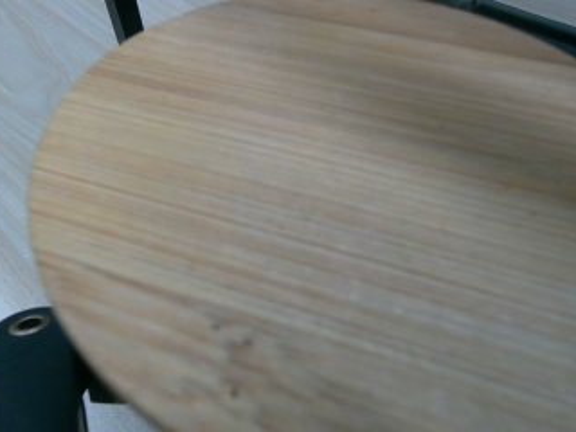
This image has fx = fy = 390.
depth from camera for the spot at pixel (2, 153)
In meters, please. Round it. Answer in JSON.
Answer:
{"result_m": 0.17}
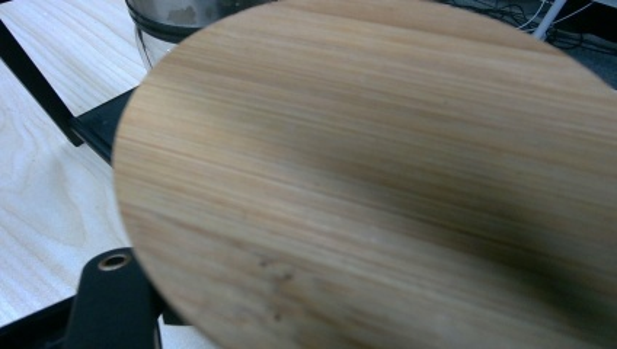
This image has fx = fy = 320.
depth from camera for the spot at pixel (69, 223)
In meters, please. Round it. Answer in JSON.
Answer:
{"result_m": 0.17}
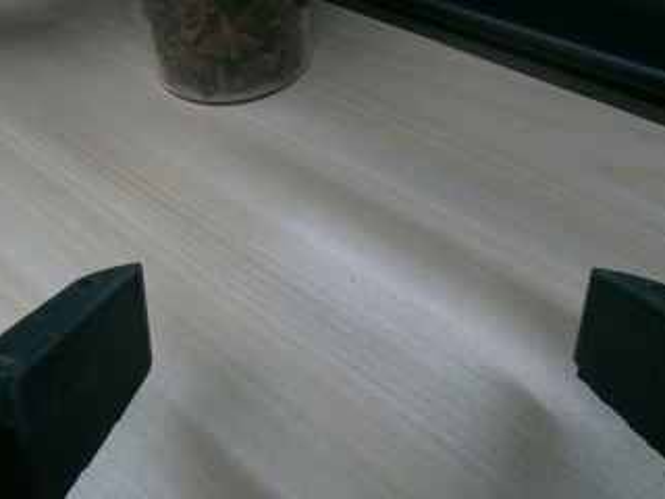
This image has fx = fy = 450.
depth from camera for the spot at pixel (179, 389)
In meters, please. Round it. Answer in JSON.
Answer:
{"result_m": 0.11}
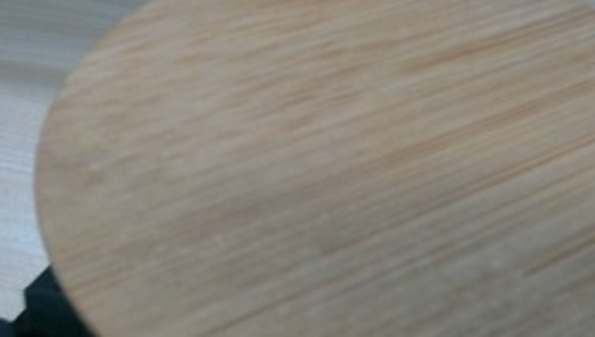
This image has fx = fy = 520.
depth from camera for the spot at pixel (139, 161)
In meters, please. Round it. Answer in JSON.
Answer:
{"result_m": 0.07}
